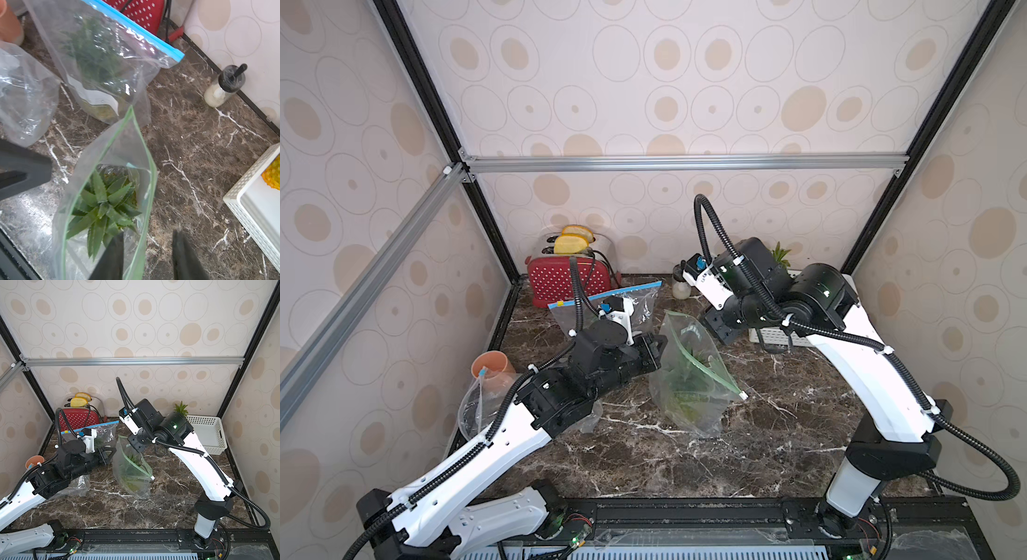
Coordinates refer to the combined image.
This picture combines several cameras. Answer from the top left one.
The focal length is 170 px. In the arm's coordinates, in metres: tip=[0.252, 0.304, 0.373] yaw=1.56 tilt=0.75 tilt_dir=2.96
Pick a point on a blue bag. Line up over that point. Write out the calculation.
Blue bag: at (99, 61)
Spot straight below the gripper: (126, 207)
Offset right in the image: about -0.056 m
Offset up in the image: about 0.198 m
Image right, in the arm's axes = (cos(yaw), sin(yaw)) = (cos(1.56), sin(1.56)) = (0.011, 1.000)
Image up, in the arm's axes = (-sin(yaw), cos(yaw)) = (-1.000, 0.011)
Move = offset right * image right + offset up * image up = -0.056 * (0.011, 1.000) + 0.198 * (-1.000, 0.011) = (-0.199, -0.054) m
New position = tip + move = (0.252, 0.304) + (-0.199, -0.054) = (0.053, 0.250) m
Distance to move = sqrt((-0.199)^2 + (-0.054)^2) = 0.206 m
Already lined up (within 0.02 m)? 0.206 >= 0.02, so no
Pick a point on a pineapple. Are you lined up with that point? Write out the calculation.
Pineapple: at (101, 203)
Spot straight below the gripper: (126, 207)
Offset right in the image: about -0.040 m
Offset up in the image: about 0.016 m
Image right, in the arm's axes = (cos(yaw), sin(yaw)) = (cos(1.56), sin(1.56)) = (0.011, 1.000)
Image up, in the arm's axes = (-sin(yaw), cos(yaw)) = (-1.000, 0.011)
Move = offset right * image right + offset up * image up = -0.040 * (0.011, 1.000) + 0.016 * (-1.000, 0.011) = (-0.016, -0.040) m
New position = tip + move = (0.252, 0.304) + (-0.016, -0.040) = (0.236, 0.264) m
Distance to move = sqrt((-0.016)^2 + (-0.040)^2) = 0.043 m
Lined up (within 0.02 m)? 0.043 >= 0.02, so no
